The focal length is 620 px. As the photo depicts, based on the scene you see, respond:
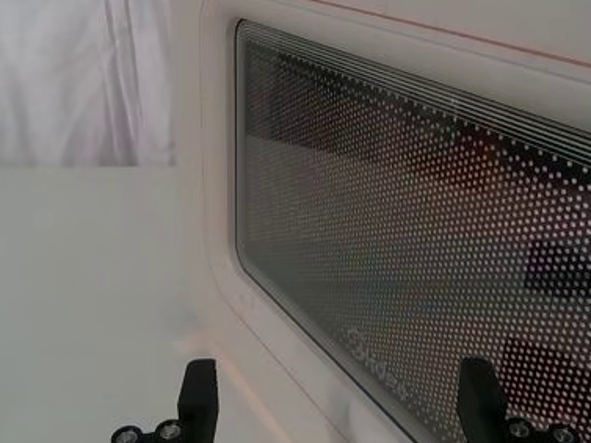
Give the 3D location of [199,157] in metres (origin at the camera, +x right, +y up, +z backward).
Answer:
(-0.051, 0.034, -0.328)

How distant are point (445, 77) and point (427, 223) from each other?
4.9cm

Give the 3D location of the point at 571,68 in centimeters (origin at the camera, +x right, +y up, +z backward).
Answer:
(6.2, 3.5, -13.7)

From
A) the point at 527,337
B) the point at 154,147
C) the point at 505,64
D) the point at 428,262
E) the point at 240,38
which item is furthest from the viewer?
the point at 154,147

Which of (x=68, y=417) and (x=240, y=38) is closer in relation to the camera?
(x=240, y=38)

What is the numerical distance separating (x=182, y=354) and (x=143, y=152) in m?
0.366

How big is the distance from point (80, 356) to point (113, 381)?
0.033 m

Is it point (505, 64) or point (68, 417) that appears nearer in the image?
point (505, 64)

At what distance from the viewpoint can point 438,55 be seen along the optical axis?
0.571 feet

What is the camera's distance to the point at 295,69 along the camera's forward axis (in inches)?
9.33

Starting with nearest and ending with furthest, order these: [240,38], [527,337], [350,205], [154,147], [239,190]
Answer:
1. [527,337]
2. [350,205]
3. [240,38]
4. [239,190]
5. [154,147]

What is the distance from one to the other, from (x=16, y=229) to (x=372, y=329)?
37.5 cm

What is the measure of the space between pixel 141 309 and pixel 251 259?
13.8 cm

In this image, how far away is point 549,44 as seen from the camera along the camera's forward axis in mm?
140

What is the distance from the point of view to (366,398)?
252 mm

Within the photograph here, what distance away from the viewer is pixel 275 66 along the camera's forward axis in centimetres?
25.0

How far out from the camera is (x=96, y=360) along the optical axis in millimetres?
377

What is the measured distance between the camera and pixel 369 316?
0.793 ft

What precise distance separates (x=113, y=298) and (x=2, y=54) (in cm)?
35.6

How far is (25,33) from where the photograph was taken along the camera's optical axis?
62.9 centimetres

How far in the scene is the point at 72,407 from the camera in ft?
1.132

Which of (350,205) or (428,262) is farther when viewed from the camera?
(350,205)

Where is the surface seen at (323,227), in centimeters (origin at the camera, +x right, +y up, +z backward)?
(1.1, -0.2, -25.3)
